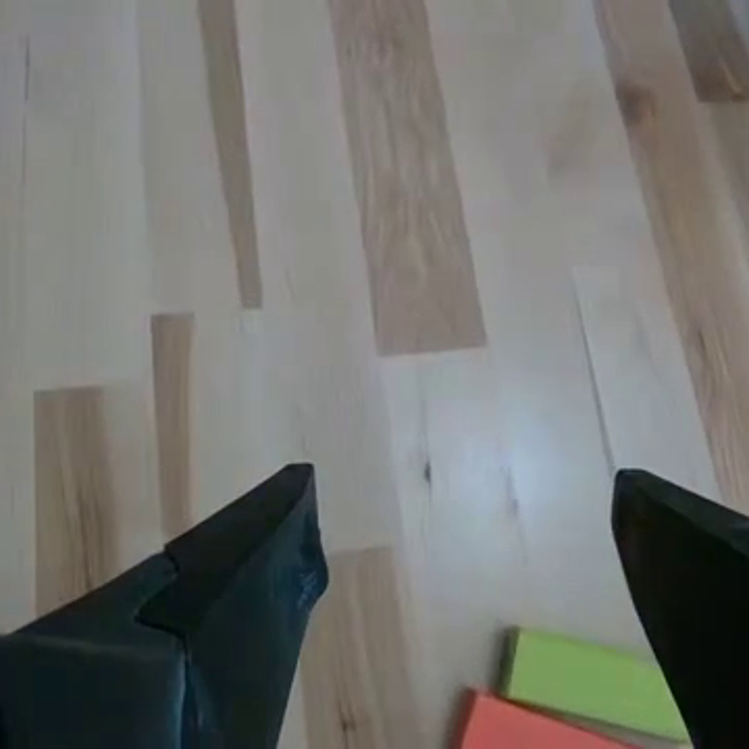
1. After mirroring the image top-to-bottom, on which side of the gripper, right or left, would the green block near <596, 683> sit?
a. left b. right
b.
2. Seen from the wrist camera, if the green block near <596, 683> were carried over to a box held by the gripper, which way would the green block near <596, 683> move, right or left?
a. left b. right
a.
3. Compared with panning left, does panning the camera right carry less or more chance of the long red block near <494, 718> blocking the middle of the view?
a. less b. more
b.
